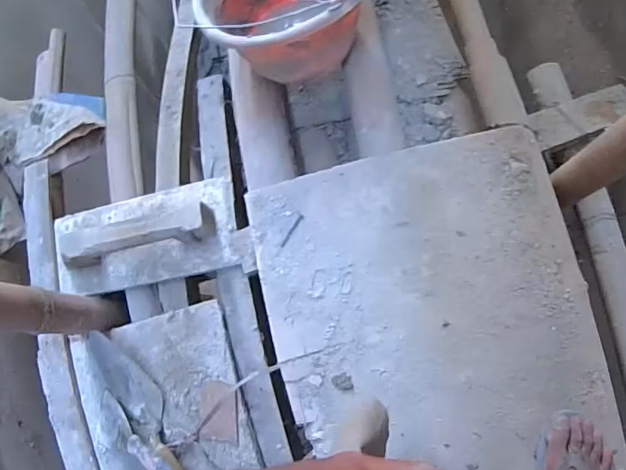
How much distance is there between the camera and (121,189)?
2.732 feet

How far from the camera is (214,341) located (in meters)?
0.721

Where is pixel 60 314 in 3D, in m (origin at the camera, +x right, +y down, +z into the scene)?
(-0.376, 0.113, 0.625)

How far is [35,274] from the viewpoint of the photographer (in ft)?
2.508

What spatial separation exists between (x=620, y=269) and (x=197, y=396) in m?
0.715

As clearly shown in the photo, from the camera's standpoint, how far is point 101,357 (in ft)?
2.385

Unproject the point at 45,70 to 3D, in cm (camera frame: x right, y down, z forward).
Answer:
(-60.2, -33.8, 88.3)

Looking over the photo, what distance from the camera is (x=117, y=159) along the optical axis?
83.7cm

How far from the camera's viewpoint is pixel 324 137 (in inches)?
31.08

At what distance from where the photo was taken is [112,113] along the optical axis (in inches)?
33.78

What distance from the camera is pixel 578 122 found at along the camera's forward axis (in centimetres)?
66.8

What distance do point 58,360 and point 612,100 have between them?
104.9 centimetres

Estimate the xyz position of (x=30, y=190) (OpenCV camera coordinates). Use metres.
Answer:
(-0.544, -0.078, 0.790)

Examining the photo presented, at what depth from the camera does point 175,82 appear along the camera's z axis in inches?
34.09
